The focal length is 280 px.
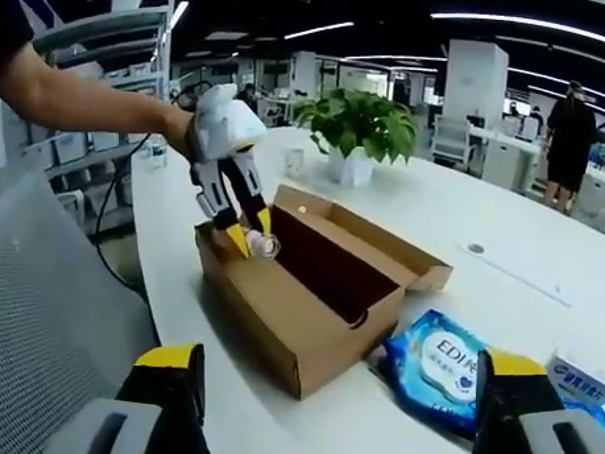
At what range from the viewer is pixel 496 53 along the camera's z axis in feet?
11.902

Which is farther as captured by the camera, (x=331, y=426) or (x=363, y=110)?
(x=363, y=110)

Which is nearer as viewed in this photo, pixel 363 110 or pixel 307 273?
pixel 307 273

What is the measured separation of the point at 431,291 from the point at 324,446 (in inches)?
11.99

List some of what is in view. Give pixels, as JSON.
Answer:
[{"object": "small white-and-blue packet", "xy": [577, 383]}]

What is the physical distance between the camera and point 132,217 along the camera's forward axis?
2.225 m

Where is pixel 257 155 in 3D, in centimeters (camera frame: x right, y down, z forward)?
(-20.2, -31.3, 119.0)

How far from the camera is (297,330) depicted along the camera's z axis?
0.357m

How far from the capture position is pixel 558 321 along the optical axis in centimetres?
30.7

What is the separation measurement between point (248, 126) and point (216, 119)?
36mm

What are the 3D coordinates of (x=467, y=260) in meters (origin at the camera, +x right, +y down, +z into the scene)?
(0.330, 0.071, 0.491)

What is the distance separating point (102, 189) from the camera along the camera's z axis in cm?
203.0

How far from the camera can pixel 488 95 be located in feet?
13.258

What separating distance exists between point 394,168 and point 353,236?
63.7cm

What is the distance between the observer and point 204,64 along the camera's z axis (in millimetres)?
5587

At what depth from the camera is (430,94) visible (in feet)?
16.738

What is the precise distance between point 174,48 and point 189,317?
7066mm
